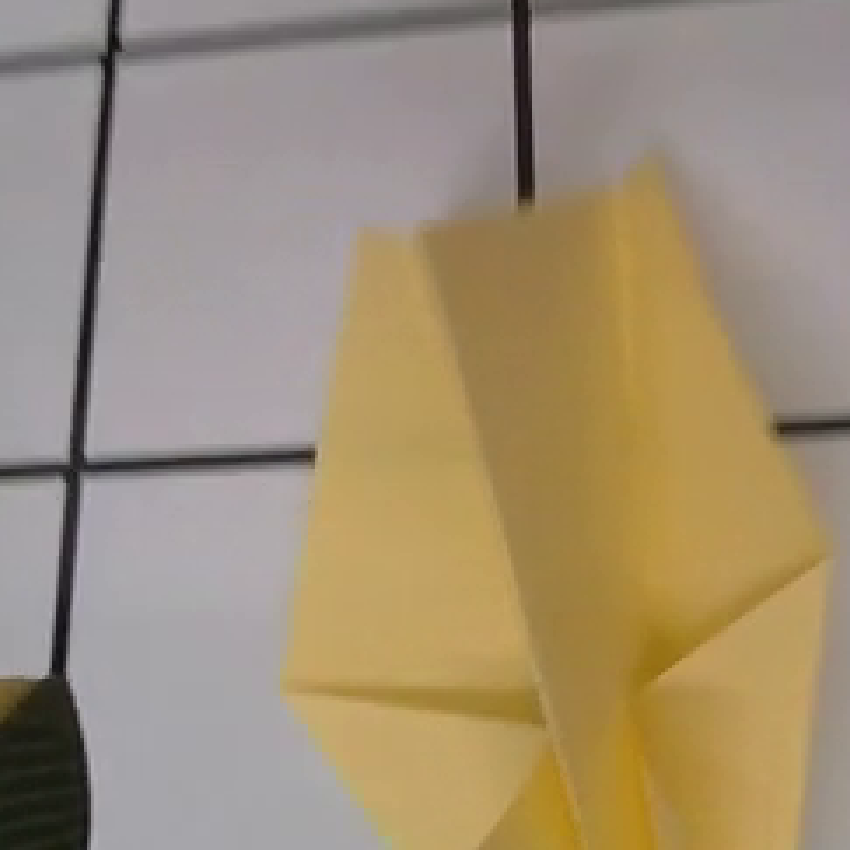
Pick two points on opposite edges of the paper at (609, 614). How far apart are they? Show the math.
Physical size ≈ 10.3 cm
Edge pixels: (302, 580), (820, 638)
Apparent size = √((820 − 302)² + (638 − 580)²) = 521 px
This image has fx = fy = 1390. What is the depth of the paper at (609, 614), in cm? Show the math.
Distance from the camera = focal length × physical size / apparent size = 1390 × 10.3 / 521 = 27.5 cm
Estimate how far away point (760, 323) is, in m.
0.28
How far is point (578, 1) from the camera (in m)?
0.31
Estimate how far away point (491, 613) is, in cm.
26.9
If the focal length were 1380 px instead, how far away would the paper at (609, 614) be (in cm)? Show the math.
Distance from the camera = focal length × physical size / apparent size = 1380 × 10.3 / 521 = 27.3 cm
